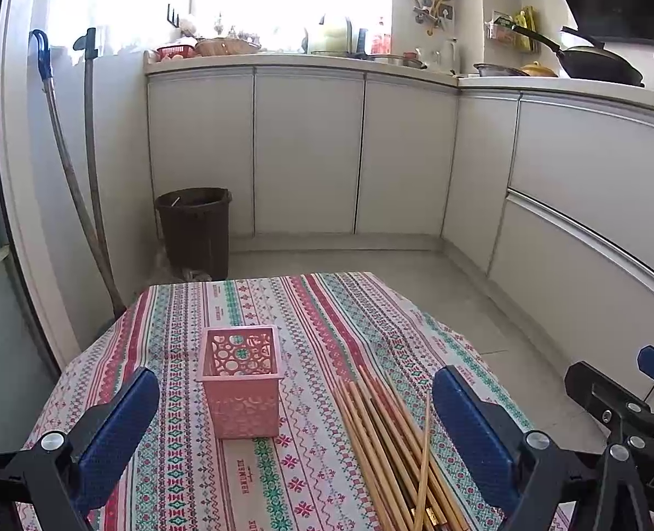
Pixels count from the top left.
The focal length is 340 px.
camera depth of point <186, 298>: 22in.
excess range of point <216, 50> relative to the pink basket at <241, 381>: 31in.
farther object (the table at <336, 303> | the white cabinets at <309, 155>): The white cabinets.
the dark bin at <194, 228> distance from viewpoint: 38in.
estimated depth of point <207, 146>: 44in.
point <342, 344> depth estimate: 18in.
point <516, 319> camera range: 39in.
